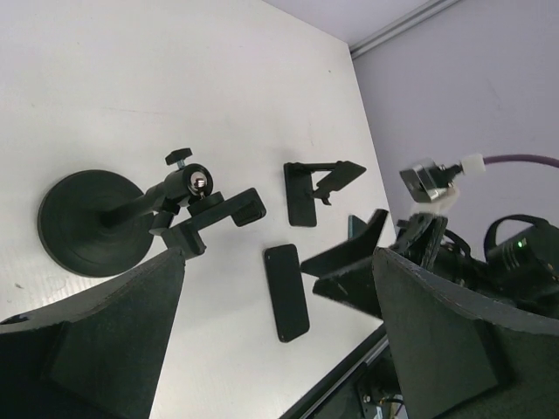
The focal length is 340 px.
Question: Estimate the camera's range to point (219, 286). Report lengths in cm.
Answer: 45.3 cm

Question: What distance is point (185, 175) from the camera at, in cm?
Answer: 23.8 cm

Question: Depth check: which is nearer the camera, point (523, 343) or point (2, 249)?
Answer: point (523, 343)

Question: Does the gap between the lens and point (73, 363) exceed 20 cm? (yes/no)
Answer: no

